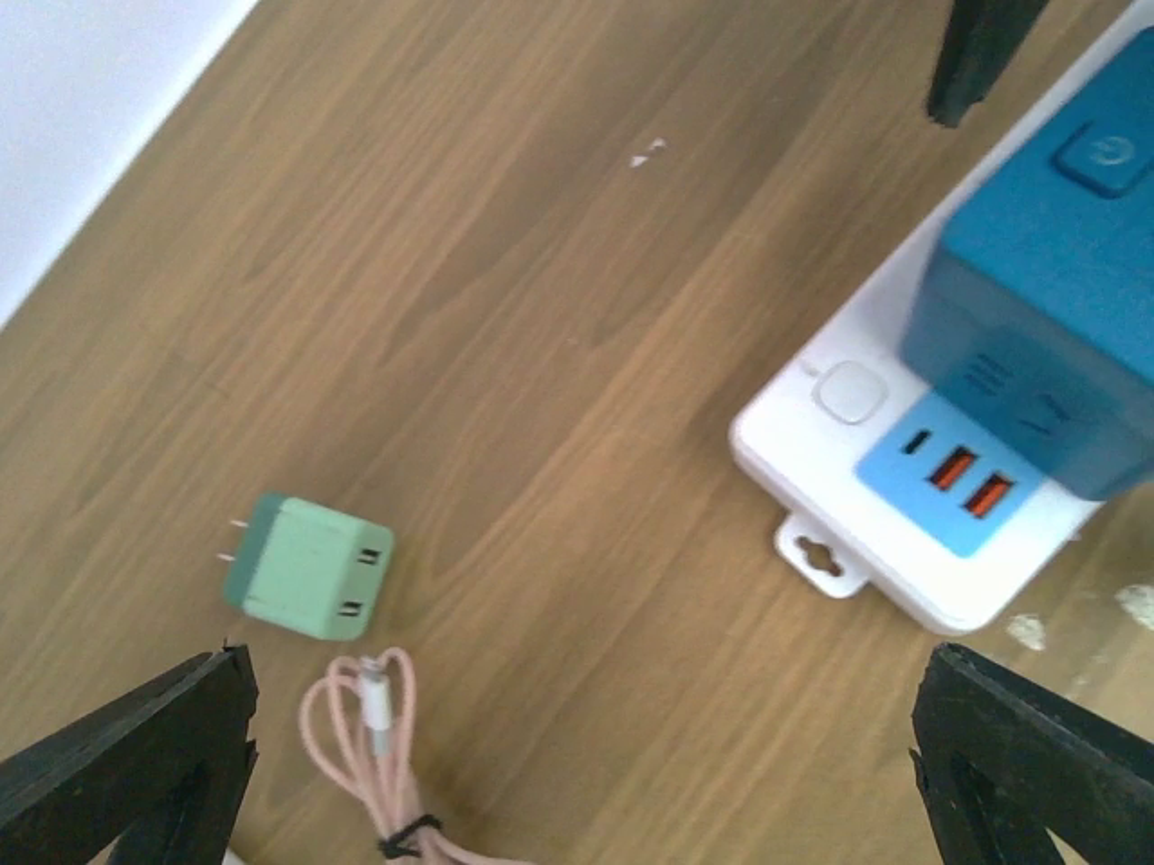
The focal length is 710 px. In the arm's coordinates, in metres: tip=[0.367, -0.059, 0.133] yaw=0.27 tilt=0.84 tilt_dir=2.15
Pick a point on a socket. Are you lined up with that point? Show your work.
Socket: pixel (812, 433)
Spot straight below the gripper: (713, 690)
Gap right in the image ~ 0.035 m
Gap up in the image ~ 0.063 m
Image right, in the arm's axes = (cos(yaw), sin(yaw)) = (cos(0.27), sin(0.27)) = (0.964, 0.267)
Image up, in the arm's axes = (-sin(yaw), cos(yaw)) = (-0.267, 0.964)
Move = gap right * image right + gap up * image up = 0.035 * (0.964, 0.267) + 0.063 * (-0.267, 0.964) = (0.017, 0.070) m
New position = tip + move = (0.367, -0.059) + (0.017, 0.070) = (0.384, 0.011) m
Length of the move = sqrt(0.017**2 + 0.070**2) = 0.072 m
Lined up (within 0.02 m)? 0.072 >= 0.02, so no
